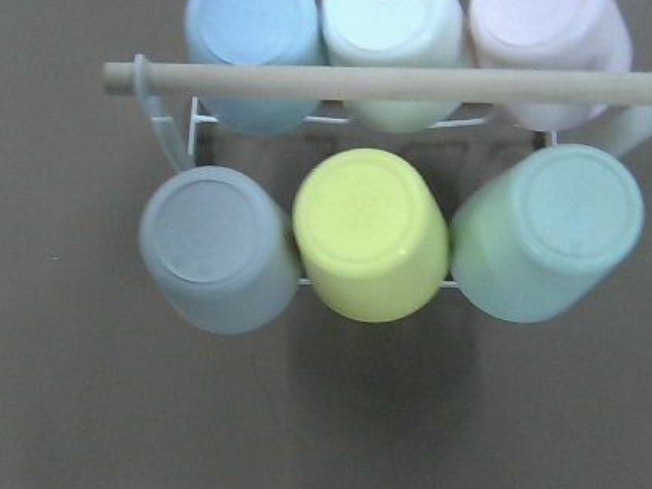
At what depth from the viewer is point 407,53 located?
0.326 m

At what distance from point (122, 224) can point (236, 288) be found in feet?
0.587

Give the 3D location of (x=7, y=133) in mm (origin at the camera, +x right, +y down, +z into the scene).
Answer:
(-209, -73, 469)

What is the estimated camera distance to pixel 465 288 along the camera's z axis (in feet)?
1.235

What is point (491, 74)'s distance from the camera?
307 mm

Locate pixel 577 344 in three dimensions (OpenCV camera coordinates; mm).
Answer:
(155, 62, 454)

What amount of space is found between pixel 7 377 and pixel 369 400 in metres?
0.223

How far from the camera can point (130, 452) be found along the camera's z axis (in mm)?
433

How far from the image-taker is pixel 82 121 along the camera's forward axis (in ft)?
1.548

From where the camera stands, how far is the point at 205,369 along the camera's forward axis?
0.444m

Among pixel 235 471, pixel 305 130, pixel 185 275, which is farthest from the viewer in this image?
pixel 305 130

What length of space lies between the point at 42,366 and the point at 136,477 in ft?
0.294

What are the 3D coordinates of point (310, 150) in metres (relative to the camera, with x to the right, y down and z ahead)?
(-0.010, -0.061, 0.472)

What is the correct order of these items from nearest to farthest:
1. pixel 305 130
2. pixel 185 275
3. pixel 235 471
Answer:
pixel 185 275, pixel 235 471, pixel 305 130

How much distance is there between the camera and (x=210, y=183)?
1.032 ft

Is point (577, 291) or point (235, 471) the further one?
point (235, 471)

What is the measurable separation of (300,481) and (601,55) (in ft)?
0.933

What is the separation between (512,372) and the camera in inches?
17.70

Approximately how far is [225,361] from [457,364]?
0.142 metres

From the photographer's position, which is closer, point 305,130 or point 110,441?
point 110,441

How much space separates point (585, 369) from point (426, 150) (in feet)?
0.552

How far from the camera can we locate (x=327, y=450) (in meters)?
0.437

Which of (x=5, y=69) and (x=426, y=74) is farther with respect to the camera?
(x=5, y=69)
